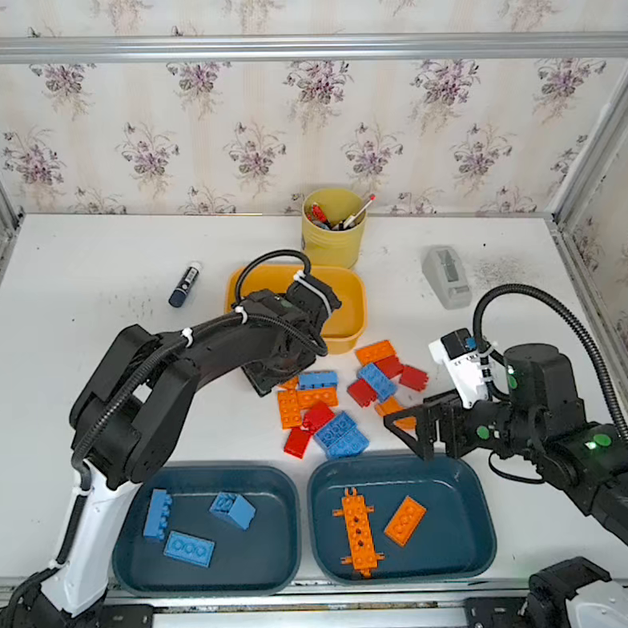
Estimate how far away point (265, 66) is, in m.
1.038
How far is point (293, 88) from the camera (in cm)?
107.6
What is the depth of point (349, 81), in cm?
106.7
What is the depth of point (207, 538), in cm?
81.4
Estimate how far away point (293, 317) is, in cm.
71.9
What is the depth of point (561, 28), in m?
0.996
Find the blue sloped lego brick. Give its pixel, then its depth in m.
(236, 508), 0.814 m
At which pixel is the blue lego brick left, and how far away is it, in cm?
(193, 549), 80.4 cm
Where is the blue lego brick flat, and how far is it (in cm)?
(155, 529), 79.8 cm
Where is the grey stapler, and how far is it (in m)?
(443, 266), 1.125 m
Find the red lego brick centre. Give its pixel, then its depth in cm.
(319, 414), 93.3 cm
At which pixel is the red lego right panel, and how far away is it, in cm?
(389, 365), 98.7 cm
